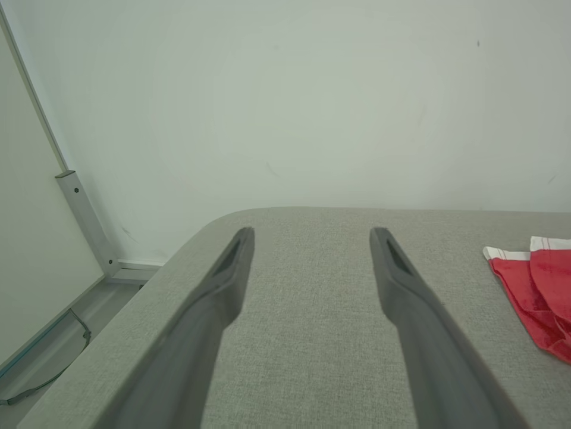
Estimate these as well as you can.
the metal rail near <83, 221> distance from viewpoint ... 74.6 centimeters.
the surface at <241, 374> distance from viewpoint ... 23.3 centimeters.
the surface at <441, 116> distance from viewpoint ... 50.2 centimeters.
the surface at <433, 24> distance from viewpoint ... 44.0 centimeters.
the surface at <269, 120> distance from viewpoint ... 58.2 centimeters.
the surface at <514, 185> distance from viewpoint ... 52.5 centimeters.
